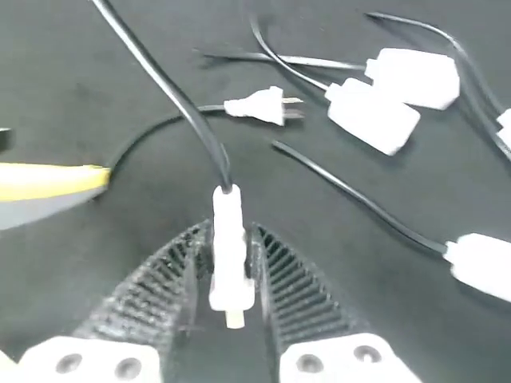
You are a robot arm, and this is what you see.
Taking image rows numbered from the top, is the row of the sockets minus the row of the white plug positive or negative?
negative
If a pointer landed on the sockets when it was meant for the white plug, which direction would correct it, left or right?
left
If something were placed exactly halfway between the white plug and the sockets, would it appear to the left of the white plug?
no
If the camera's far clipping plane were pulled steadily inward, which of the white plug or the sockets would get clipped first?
the sockets
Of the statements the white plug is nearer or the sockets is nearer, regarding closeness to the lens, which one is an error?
the sockets is nearer
